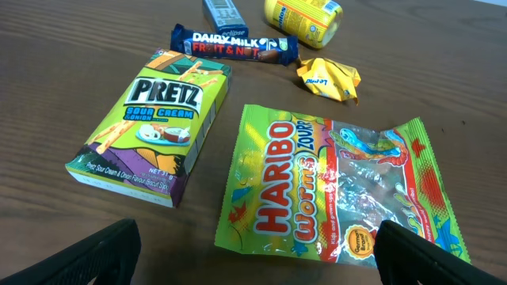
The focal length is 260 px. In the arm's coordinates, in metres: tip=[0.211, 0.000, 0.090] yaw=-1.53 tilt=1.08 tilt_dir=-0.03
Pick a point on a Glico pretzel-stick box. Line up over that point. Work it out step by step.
Glico pretzel-stick box: at (135, 159)
Spot straight below the gripper: (231, 277)
Gap right in the picture ~ -0.076 m
Gap up in the picture ~ 0.069 m
Picture right, in the arm's axes = (cos(yaw), sin(yaw)) = (cos(-1.53), sin(-1.53)) = (0.041, -0.999)
Picture up, in the arm's axes = (-sin(yaw), cos(yaw)) = (0.999, 0.041)
Move = gap right * picture right + gap up * picture up = -0.076 * (0.041, -0.999) + 0.069 * (0.999, 0.041) = (0.066, 0.079) m
Goal = tip + move = (0.211, 0.000) + (0.066, 0.079) = (0.277, 0.079) m
Length of the move = sqrt(0.066**2 + 0.079**2) = 0.103 m
Already lined up (within 0.02 m)? 0.103 >= 0.02, so no
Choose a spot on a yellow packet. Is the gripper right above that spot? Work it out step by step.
Yellow packet: at (331, 79)
Spot straight below the gripper: (231, 277)
Gap right in the picture ~ 0.093 m
Gap up in the picture ~ 0.189 m
Picture right, in the arm's axes = (cos(yaw), sin(yaw)) = (cos(-1.53), sin(-1.53)) = (0.041, -0.999)
Picture up, in the arm's axes = (-sin(yaw), cos(yaw)) = (0.999, 0.041)
Move = gap right * picture right + gap up * picture up = 0.093 * (0.041, -0.999) + 0.189 * (0.999, 0.041) = (0.193, -0.085) m
Goal = tip + move = (0.211, 0.000) + (0.193, -0.085) = (0.404, -0.085) m
Length of the move = sqrt(0.193**2 + (-0.085)**2) = 0.211 m
Lined up (within 0.02 m)? 0.211 >= 0.02, so no
